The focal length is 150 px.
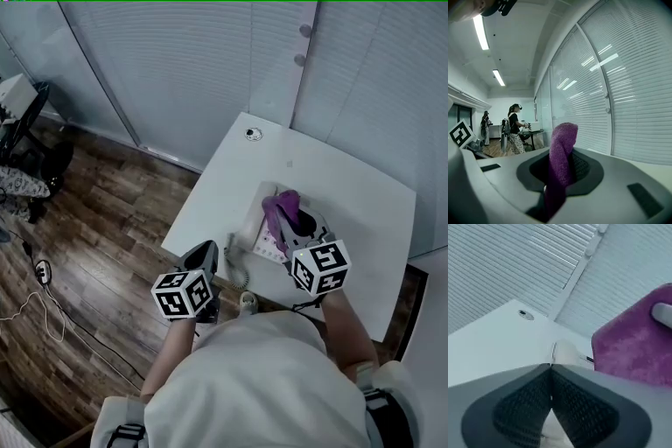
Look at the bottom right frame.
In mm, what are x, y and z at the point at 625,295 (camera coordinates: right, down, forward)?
(289, -168, 636)

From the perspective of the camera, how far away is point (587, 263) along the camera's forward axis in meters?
0.56

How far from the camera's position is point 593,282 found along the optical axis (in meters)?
0.62

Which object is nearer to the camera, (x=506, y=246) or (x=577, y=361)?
(x=577, y=361)

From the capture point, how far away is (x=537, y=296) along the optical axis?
0.65 m

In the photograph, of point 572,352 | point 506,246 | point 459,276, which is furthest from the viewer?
point 459,276

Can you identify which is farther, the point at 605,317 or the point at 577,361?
the point at 605,317

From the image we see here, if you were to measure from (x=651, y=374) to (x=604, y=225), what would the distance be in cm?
56.3

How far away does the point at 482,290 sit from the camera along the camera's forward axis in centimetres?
66.5

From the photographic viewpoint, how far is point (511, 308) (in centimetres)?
55.9

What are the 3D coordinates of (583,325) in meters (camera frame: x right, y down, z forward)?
(0.107, -0.044, 0.707)

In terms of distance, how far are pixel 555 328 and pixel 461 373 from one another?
411 millimetres

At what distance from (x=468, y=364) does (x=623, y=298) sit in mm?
622

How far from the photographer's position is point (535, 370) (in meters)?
0.11

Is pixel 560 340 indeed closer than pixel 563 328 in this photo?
Yes

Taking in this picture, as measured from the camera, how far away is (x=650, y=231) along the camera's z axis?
0.51 metres

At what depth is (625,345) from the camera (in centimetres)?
21.9

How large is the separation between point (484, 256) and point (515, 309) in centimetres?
31.5

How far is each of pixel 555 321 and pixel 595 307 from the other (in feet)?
0.64

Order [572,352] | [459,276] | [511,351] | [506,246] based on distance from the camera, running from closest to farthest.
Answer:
[572,352], [511,351], [506,246], [459,276]

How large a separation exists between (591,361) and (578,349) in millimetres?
202

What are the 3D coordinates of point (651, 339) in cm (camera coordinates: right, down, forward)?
(12.4, 0.9, 19.9)

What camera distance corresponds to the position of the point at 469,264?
24.29 inches
